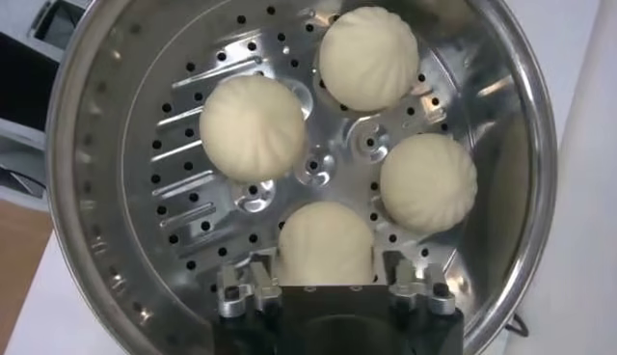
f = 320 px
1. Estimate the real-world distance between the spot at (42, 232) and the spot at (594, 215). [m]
1.387 m
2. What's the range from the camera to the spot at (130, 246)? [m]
0.214 m
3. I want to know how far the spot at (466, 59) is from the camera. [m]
0.238 m
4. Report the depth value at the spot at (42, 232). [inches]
40.3 in
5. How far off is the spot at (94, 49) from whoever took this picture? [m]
0.171 m
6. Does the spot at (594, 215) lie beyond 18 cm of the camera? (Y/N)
Y
